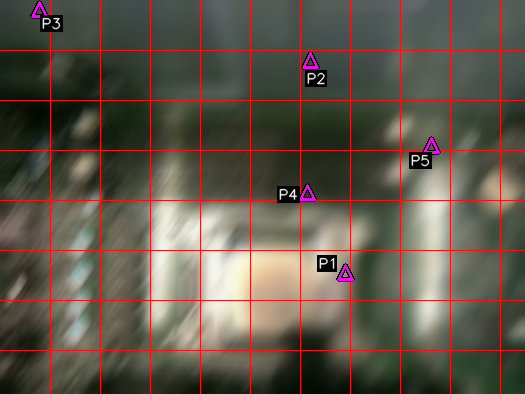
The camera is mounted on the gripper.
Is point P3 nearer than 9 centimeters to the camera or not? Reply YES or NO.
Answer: NO.
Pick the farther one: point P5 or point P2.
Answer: point P5
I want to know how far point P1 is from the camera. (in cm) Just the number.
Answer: 20.1
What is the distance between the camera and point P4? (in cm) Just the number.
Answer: 20.7
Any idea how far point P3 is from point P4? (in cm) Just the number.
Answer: 13.3
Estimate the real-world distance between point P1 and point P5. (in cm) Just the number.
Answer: 7.8
